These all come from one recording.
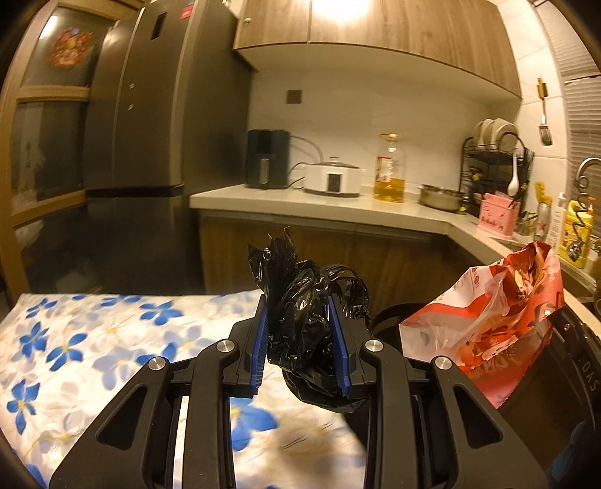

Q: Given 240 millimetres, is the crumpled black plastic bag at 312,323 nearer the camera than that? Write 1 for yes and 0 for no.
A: 1
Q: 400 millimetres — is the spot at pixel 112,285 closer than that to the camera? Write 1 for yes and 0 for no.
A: 0
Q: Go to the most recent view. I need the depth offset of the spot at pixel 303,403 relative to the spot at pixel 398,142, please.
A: -719 millimetres
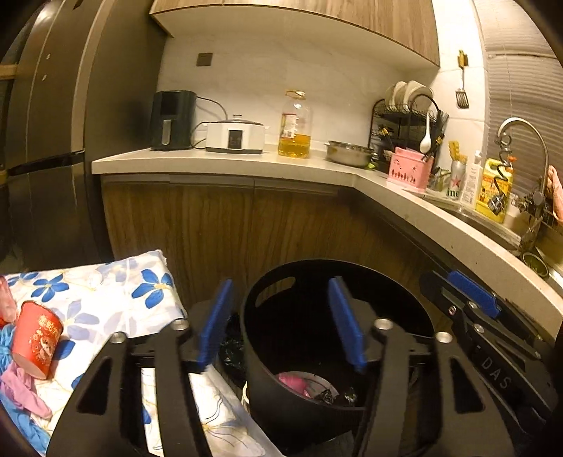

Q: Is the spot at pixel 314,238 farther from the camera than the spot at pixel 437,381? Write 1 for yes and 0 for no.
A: 1
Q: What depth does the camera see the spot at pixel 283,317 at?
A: 323 millimetres
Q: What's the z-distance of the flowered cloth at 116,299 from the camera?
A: 266 millimetres
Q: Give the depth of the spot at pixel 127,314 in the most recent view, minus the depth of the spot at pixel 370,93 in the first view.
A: -825 millimetres
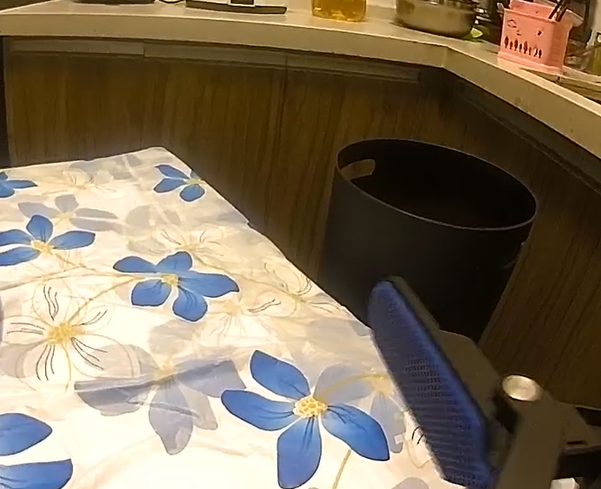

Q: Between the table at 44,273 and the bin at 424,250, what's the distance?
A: 316 millimetres
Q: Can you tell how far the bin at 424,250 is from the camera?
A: 416 millimetres
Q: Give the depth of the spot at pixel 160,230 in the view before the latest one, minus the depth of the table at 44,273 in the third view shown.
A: 367 millimetres
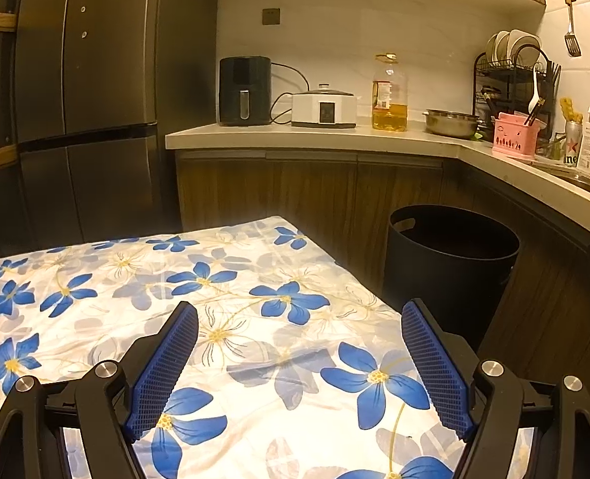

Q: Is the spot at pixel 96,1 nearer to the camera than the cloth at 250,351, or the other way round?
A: the cloth at 250,351
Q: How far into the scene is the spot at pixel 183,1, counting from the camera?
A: 859 millimetres
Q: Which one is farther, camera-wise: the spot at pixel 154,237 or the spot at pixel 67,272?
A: the spot at pixel 154,237
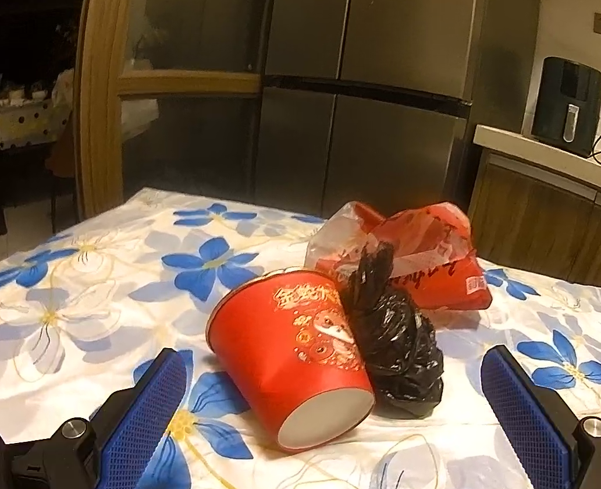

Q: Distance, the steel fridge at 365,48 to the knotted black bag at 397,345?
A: 862 millimetres
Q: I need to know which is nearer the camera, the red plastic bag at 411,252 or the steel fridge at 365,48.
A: the red plastic bag
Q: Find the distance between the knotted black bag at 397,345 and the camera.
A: 178 millimetres
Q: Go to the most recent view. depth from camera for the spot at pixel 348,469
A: 153 millimetres
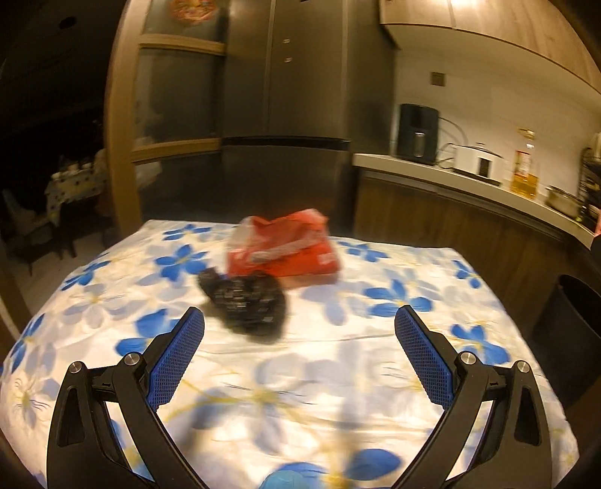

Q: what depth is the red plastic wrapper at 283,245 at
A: 290 millimetres
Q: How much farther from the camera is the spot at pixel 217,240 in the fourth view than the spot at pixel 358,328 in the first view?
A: 500 millimetres
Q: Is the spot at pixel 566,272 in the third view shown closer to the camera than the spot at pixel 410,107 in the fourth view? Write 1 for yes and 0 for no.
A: 1
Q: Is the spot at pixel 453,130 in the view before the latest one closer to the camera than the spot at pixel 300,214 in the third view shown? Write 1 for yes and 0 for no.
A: 1
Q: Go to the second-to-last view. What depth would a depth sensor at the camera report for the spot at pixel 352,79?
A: 882 millimetres
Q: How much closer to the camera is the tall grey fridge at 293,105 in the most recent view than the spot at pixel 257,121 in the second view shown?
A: 297 millimetres
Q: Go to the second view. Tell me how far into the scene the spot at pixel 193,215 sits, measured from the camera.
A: 714 millimetres
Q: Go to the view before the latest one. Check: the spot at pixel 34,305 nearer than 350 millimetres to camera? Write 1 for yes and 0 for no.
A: 1
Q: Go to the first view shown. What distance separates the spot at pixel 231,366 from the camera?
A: 67 millimetres
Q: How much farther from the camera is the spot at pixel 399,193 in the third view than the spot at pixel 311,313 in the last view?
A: 361 millimetres
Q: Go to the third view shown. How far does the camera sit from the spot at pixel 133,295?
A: 364 millimetres
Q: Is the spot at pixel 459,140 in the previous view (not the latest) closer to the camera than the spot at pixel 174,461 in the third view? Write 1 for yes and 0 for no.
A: 0
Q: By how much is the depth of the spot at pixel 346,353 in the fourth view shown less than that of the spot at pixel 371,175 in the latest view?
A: 543 millimetres
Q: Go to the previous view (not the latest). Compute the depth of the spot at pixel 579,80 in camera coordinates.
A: 781 millimetres
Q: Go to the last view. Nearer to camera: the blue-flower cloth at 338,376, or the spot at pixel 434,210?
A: the blue-flower cloth at 338,376
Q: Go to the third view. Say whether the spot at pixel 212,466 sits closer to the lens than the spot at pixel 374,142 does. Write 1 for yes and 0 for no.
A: 1
